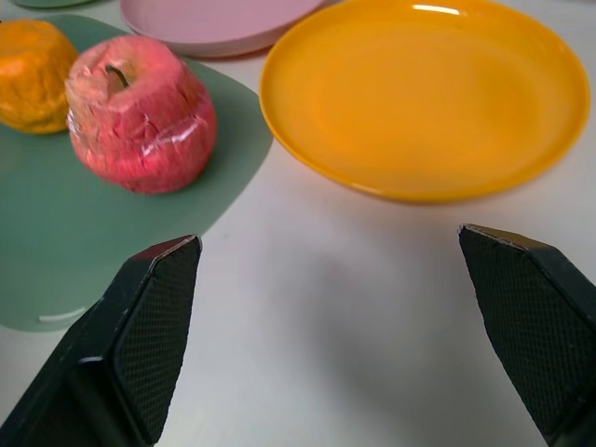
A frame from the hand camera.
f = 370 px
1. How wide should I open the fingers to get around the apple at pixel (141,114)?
0.071 m
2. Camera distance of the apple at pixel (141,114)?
0.168 m
